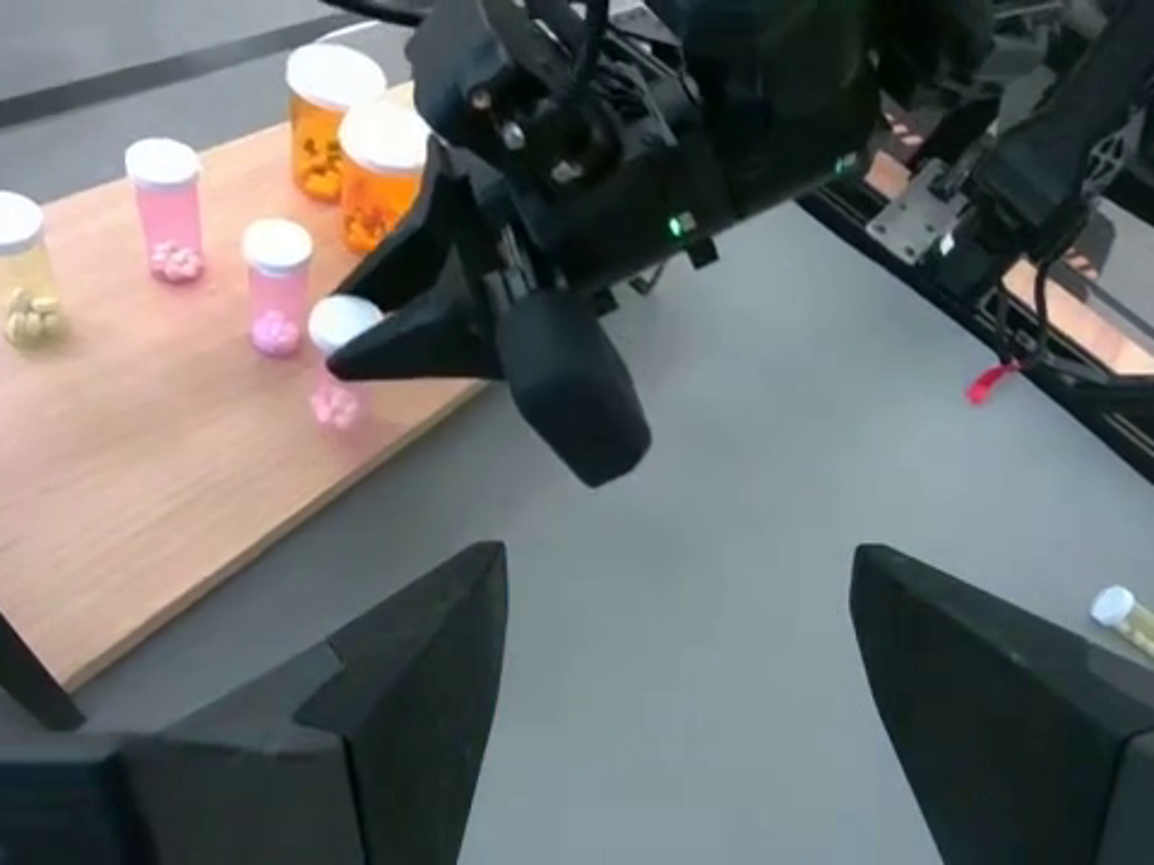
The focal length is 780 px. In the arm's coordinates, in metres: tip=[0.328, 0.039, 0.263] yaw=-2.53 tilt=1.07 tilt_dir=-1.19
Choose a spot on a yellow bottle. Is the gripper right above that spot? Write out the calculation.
Yellow bottle: pixel (3, 260)
Spot straight below the gripper: below the picture
Error right in the picture ≈ -0.183 m
Error up in the picture ≈ 0.172 m
Picture right, in the arm's axes = (cos(yaw), sin(yaw)) = (cos(-2.53), sin(-2.53)) = (-0.819, -0.574)
Picture up, in the arm's axes = (-sin(yaw), cos(yaw)) = (0.574, -0.819)
Move = error right × picture right + error up × picture up = -0.183 × (-0.819, -0.574) + 0.172 × (0.574, -0.819) = (0.249, -0.036) m
Target = tip + move = (0.328, 0.039) + (0.249, -0.036) = (0.577, 0.003) m
Length of the move = √(0.249² + (-0.036)²) = 0.252 m
Lined up (within 0.02 m)? 0.252 ≥ 0.02, so no
